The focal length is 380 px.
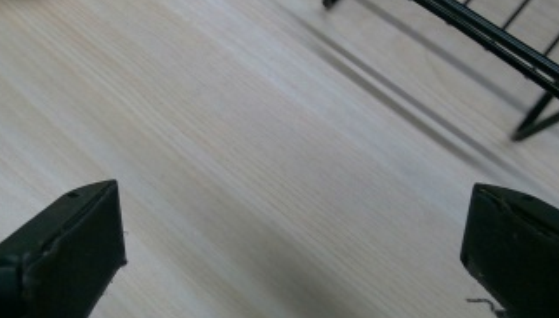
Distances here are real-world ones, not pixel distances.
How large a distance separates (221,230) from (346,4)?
129 mm

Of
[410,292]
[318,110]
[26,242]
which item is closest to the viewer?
[26,242]

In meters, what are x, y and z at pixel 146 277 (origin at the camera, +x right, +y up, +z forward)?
(-0.056, -0.050, 0.155)

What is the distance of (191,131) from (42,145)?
0.071m

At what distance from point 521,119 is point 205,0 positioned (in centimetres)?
16.3

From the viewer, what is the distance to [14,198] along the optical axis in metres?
0.164

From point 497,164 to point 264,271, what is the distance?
11.2cm

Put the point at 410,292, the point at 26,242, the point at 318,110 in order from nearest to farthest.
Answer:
the point at 26,242 < the point at 410,292 < the point at 318,110

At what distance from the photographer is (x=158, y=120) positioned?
17.6 centimetres

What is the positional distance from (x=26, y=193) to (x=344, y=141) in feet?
0.482

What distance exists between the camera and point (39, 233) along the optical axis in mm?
64

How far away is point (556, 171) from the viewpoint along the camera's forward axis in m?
0.171

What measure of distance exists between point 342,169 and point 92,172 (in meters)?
0.114

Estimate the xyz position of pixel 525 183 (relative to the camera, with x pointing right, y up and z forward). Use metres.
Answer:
(0.106, -0.011, 0.169)

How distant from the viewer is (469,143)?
0.174 m

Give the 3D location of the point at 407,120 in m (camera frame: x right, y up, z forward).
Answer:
(0.058, 0.017, 0.177)

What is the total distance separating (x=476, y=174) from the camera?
0.170 metres

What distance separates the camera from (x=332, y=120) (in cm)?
17.7

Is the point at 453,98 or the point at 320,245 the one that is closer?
the point at 320,245

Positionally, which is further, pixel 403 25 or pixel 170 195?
pixel 403 25

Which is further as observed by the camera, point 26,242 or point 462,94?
point 462,94

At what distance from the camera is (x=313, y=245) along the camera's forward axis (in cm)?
15.9

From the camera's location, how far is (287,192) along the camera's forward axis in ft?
0.545
